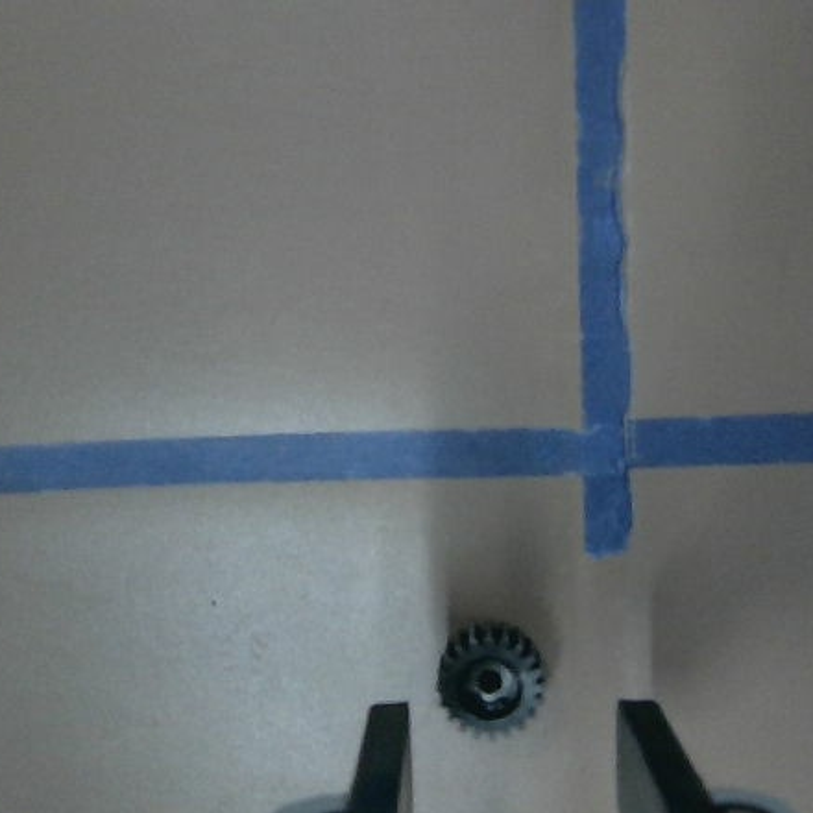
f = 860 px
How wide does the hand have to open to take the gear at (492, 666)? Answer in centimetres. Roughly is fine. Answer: 2 cm
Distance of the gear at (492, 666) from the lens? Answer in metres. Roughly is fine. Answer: 0.18 m
